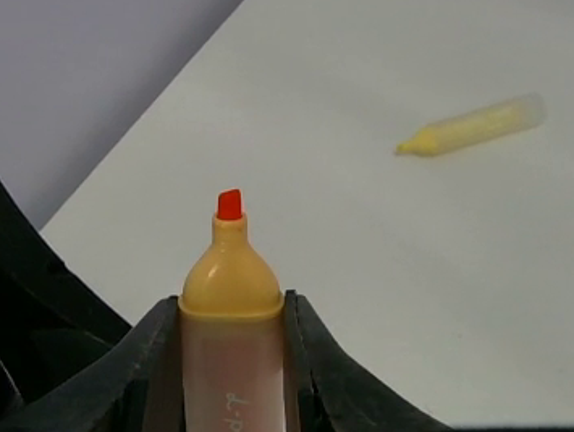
[INFO] the yellow pen at (x=472, y=130) depth estimate: 18.1 in
[INFO] the spot at pixel (x=141, y=369) to the yellow pen at (x=472, y=130) straight line: 15.8 in
[INFO] dist the spot at pixel (x=157, y=264) to the uncapped orange highlighter at (x=230, y=371): 15.2 in
